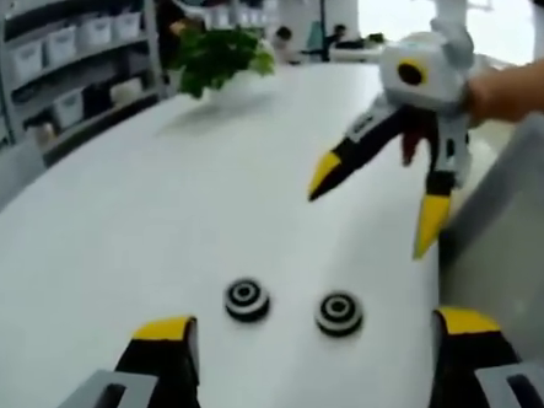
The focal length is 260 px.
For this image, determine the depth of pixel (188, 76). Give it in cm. The depth is 72.0cm.
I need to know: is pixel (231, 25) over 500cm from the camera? no
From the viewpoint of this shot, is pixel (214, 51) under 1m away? yes
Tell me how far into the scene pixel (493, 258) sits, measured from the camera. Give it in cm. That's 19.6cm.
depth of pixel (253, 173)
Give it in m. Depth: 0.449m.
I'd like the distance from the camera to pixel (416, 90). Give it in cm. It's about 17.7cm away.
